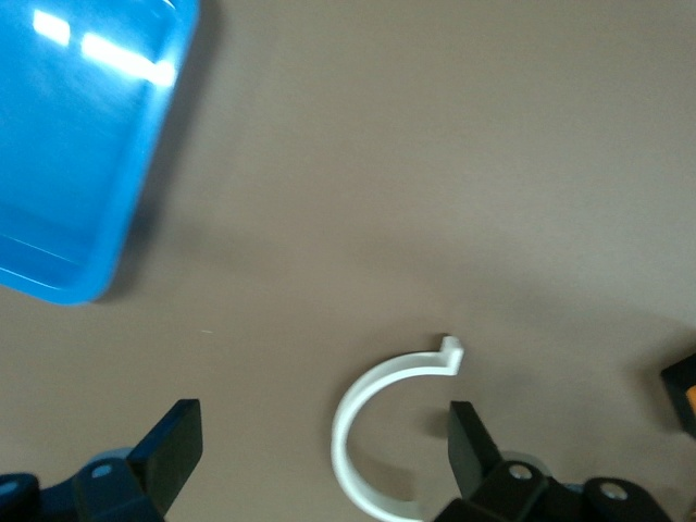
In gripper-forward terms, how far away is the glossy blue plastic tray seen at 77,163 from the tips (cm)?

16.9 centimetres forward.

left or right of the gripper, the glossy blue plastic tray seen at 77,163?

Left, no doubt.

